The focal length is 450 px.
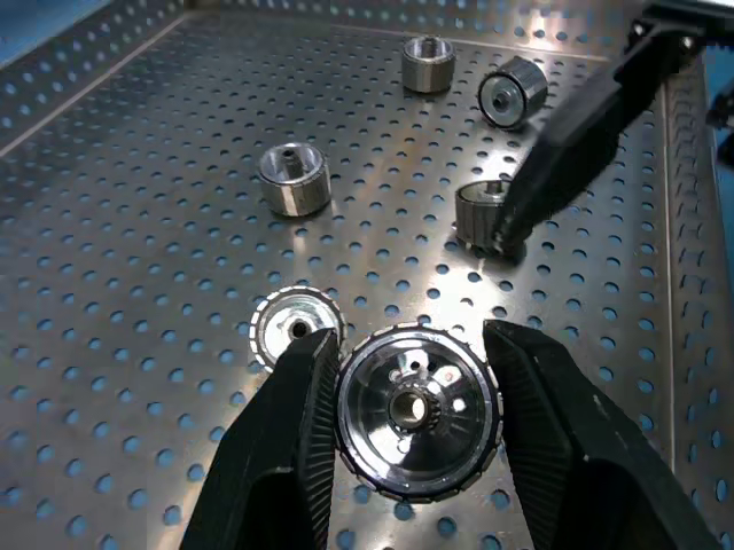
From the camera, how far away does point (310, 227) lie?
246mm

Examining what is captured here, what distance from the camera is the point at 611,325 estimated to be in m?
0.205

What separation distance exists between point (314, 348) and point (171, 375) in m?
0.138

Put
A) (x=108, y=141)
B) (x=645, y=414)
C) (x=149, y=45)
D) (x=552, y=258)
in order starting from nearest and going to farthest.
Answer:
1. (x=645, y=414)
2. (x=552, y=258)
3. (x=108, y=141)
4. (x=149, y=45)

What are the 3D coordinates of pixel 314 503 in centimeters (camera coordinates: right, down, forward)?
(-0.8, 3.4, 6.7)

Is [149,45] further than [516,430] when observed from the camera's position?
Yes

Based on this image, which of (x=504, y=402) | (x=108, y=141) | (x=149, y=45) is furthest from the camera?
(x=149, y=45)

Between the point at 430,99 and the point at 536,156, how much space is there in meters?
0.207

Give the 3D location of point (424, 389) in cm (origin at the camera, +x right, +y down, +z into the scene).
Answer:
(1.1, 2.2, 8.8)

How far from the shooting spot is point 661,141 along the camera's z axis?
28.0cm

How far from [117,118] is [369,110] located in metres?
0.180

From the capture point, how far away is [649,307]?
211 mm

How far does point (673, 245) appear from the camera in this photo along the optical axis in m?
0.233

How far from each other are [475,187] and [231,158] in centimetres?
15.3

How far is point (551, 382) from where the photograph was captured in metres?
0.072

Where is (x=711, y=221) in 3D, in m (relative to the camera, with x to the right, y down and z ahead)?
(0.175, -0.029, 0.229)

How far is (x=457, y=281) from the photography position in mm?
220

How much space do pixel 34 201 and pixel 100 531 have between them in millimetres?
207

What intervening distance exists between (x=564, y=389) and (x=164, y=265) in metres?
0.218

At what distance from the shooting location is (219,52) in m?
0.364

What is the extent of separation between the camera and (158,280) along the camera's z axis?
0.232 metres

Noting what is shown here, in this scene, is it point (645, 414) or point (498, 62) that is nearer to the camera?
point (645, 414)
